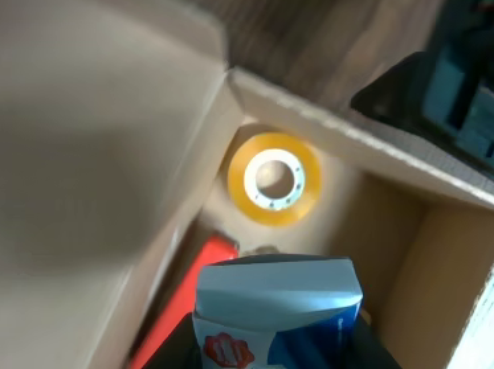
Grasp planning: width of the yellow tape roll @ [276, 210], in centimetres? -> 5.5
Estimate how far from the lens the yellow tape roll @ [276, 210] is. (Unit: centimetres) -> 25.8
